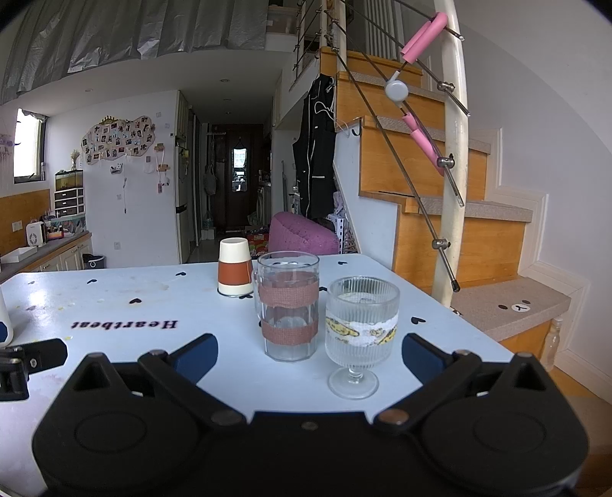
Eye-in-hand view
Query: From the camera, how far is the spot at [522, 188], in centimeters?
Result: 80.7 centimeters
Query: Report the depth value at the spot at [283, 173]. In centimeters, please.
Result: 271.8 centimeters
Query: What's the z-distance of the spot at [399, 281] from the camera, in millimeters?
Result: 633 millimeters
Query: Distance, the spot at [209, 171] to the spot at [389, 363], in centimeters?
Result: 440.0 centimeters
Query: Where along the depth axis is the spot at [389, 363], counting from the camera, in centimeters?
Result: 34.7 centimeters
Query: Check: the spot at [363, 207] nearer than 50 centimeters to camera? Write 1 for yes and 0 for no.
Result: 0
